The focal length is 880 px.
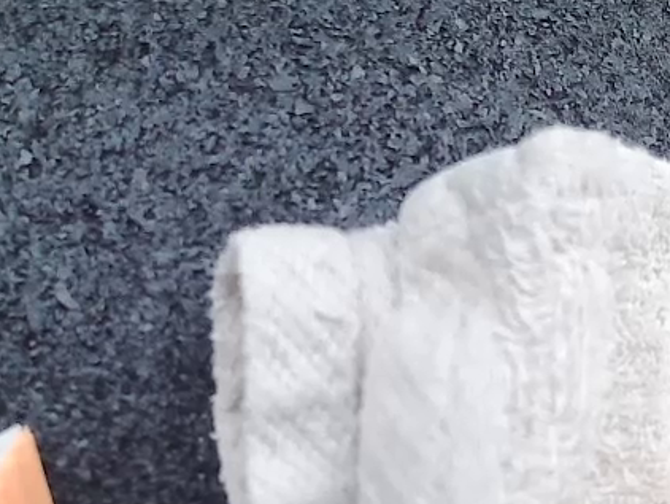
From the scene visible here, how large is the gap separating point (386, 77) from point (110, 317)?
0.059 meters

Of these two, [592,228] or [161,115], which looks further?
[161,115]

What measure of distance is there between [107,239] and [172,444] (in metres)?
0.031

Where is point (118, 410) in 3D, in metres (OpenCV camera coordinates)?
(-0.030, 0.022, 0.117)

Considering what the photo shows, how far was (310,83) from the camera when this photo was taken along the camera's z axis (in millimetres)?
138

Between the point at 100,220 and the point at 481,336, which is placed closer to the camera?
the point at 481,336

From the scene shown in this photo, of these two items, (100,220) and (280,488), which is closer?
(280,488)

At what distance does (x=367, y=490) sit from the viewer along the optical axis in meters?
0.094

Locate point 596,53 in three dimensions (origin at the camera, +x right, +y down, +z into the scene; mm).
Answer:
(49, -38, 155)

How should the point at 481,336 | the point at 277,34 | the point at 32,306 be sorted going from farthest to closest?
the point at 277,34
the point at 32,306
the point at 481,336

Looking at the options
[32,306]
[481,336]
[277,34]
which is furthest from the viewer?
[277,34]

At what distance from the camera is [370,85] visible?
141 mm

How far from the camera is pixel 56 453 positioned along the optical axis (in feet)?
0.371

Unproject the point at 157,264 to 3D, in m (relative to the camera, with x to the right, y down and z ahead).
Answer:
(-0.026, 0.002, 0.124)

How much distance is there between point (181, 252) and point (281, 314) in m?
0.030

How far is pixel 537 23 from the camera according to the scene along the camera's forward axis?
15.4 centimetres

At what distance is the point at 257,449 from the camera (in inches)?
3.95

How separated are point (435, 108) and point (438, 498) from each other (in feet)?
0.245

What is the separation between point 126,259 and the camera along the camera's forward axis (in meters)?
0.123

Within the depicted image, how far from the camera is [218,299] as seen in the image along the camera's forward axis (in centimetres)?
11.3

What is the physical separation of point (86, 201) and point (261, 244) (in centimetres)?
3.5

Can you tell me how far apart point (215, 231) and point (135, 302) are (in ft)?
0.052

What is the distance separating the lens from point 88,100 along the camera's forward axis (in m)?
0.128
